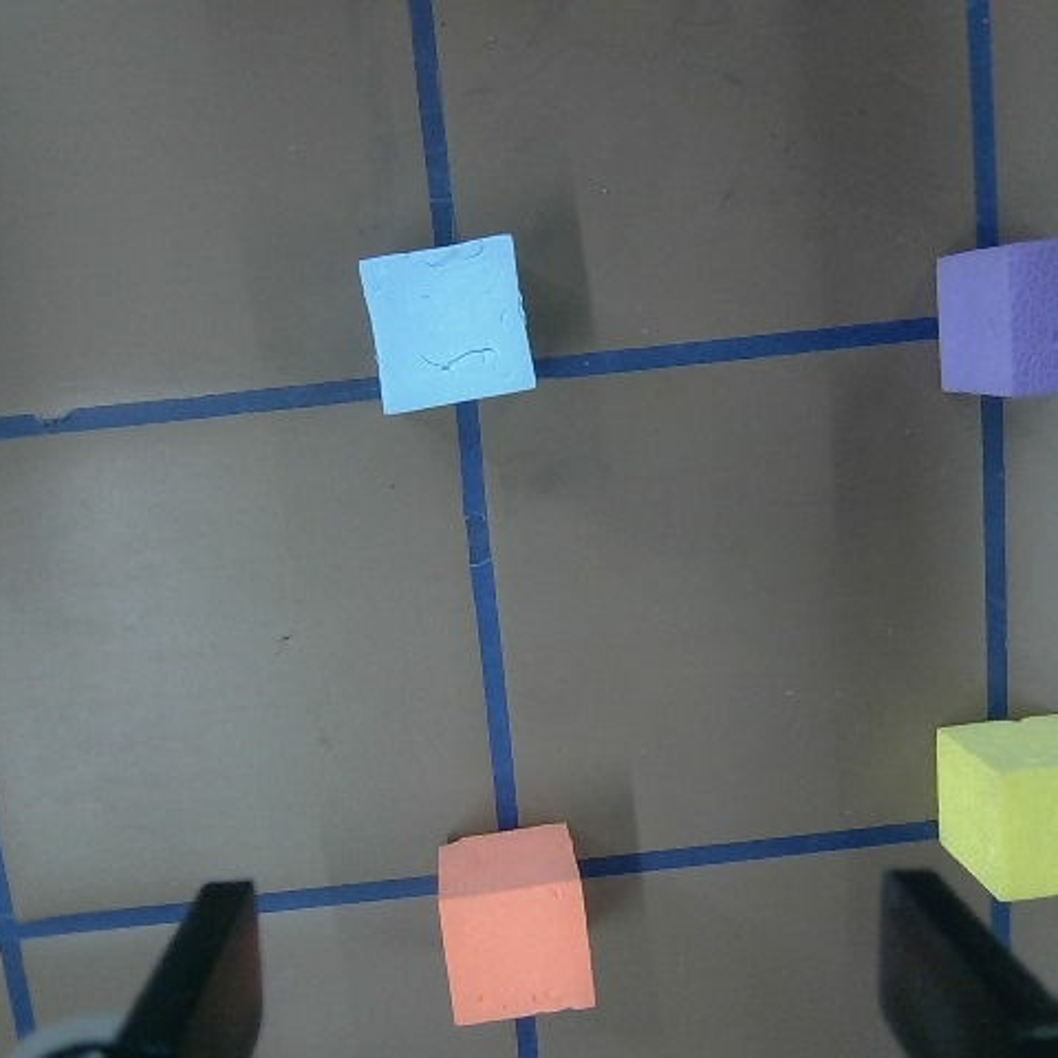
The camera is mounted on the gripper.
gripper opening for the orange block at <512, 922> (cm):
6.1
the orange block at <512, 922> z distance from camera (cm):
43.2
